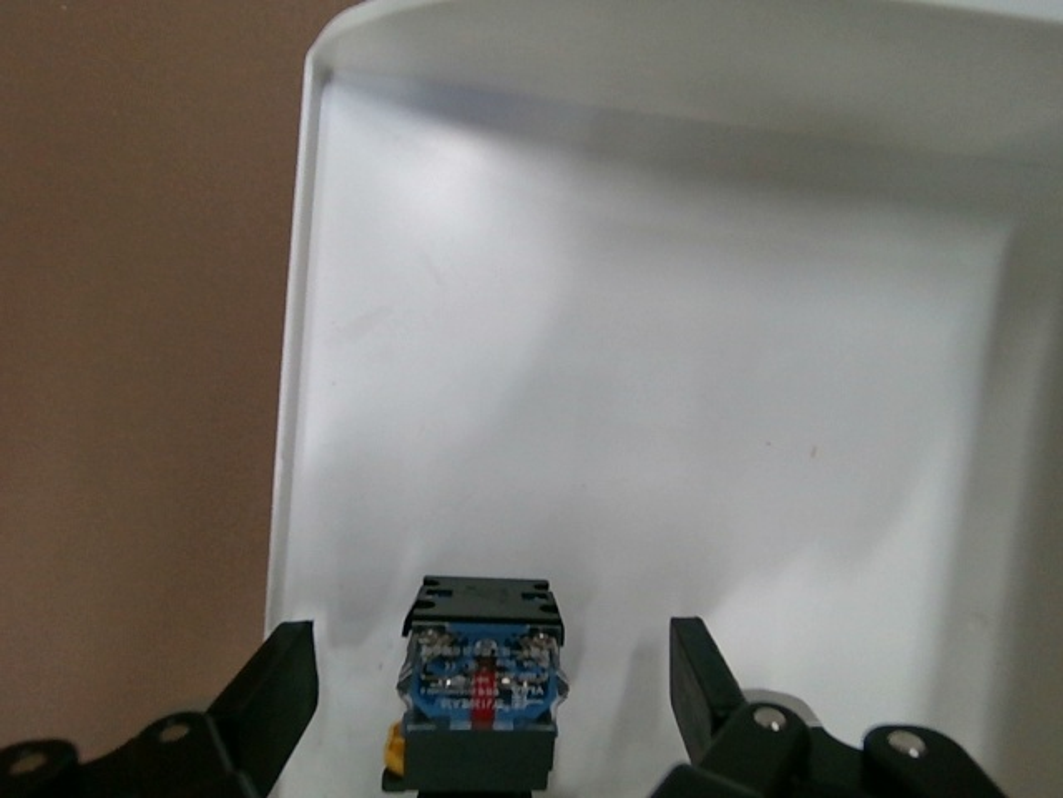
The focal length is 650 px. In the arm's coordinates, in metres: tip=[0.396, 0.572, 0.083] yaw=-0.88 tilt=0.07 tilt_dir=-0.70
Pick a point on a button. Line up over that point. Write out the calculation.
Button: pixel (484, 682)
Spot straight below the gripper: (493, 635)
Error right in the picture ~ -0.002 m
Error up in the picture ~ 0.003 m
Picture right, in the arm's axes = (cos(yaw), sin(yaw)) = (cos(-0.88), sin(-0.88)) = (0.637, -0.771)
Picture up, in the arm's axes = (-sin(yaw), cos(yaw)) = (0.771, 0.637)
Move = error right * picture right + error up * picture up = -0.002 * (0.637, -0.771) + 0.003 * (0.771, 0.637) = (0.001, 0.003) m
Target = tip + move = (0.396, 0.572) + (0.001, 0.003) = (0.397, 0.575) m
Distance to move = sqrt(0.001**2 + 0.003**2) = 0.003 m
Lined up before the move (within 0.02 m)? 0.003 < 0.02, so yes
